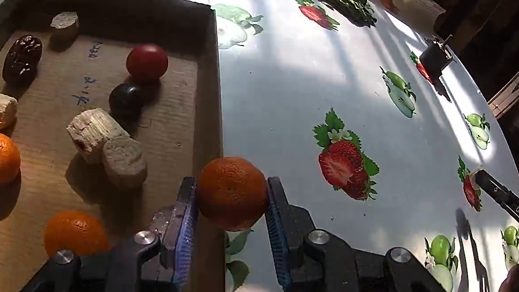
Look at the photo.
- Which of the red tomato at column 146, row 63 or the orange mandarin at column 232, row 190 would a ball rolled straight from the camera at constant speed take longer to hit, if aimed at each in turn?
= the red tomato
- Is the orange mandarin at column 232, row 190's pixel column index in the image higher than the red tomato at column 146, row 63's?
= yes
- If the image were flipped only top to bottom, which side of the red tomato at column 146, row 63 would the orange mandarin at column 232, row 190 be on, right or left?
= right
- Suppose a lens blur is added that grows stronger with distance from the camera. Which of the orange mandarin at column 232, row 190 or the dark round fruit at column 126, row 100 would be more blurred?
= the dark round fruit
